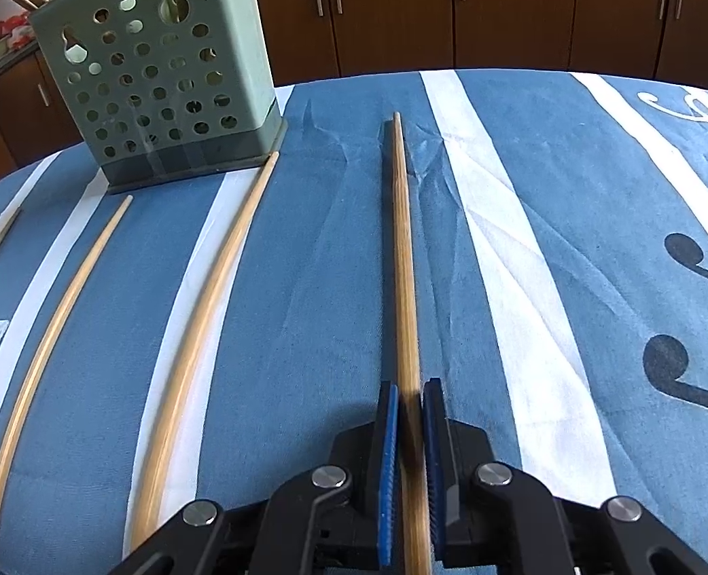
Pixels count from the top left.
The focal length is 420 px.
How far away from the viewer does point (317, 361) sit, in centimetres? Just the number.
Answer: 14.5
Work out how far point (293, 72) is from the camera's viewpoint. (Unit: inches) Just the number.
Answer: 48.9
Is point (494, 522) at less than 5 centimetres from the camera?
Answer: no
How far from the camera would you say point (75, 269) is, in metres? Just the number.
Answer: 0.207
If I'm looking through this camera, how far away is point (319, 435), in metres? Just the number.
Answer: 0.126
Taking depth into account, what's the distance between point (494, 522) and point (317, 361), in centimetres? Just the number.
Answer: 8.9
